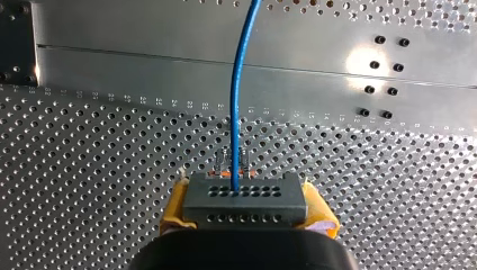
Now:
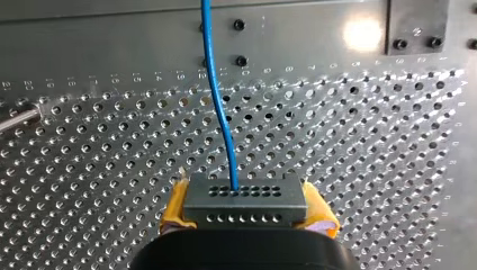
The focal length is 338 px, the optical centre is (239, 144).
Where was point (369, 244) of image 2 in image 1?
[439, 256]
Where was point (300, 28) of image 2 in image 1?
[431, 100]
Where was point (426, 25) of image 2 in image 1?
out of view
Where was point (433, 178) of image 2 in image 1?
out of view
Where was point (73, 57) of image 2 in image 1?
[273, 96]
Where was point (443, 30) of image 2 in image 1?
out of view
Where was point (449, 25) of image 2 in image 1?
out of view
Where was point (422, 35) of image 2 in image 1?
out of view
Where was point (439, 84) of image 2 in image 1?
out of view
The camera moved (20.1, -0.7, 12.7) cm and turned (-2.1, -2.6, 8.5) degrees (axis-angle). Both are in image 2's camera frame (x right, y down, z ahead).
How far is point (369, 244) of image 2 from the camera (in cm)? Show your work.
Same point in image 1: (439, 256)
Lens distortion: small
Corrected for the turn = (439, 256) rotated by (2.1, 2.6, -8.5) degrees = (472, 213)
Disparity in x = 472 - 369 = 103 px
Pixels from centre = 472 - 239 = 233 px
Depth = (focal length · move right - pixels from centre · move ahead) / disparity = (338 · 20.1 - 233 · 12.7) / 103 = (6793.8 - 2959.1) / 103 = 3834.7 / 103 = 37.2 cm
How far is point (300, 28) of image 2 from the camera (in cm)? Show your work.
Same point in image 1: (431, 100)
Lens distortion: small
Corrected for the turn = (431, 100) rotated by (2.1, 2.6, -8.5) degrees = (443, 56)
Disparity in x = 443 - 300 = 143 px
Pixels from centre = 443 - 239 = 204 px
Depth = (focal length · move right - pixels from centre · move ahead) / disparity = (338 · 20.1 - 204 · 12.7) / 143 = (6793.8 - 2590.8) / 143 = 4203 / 143 = 29.4 cm
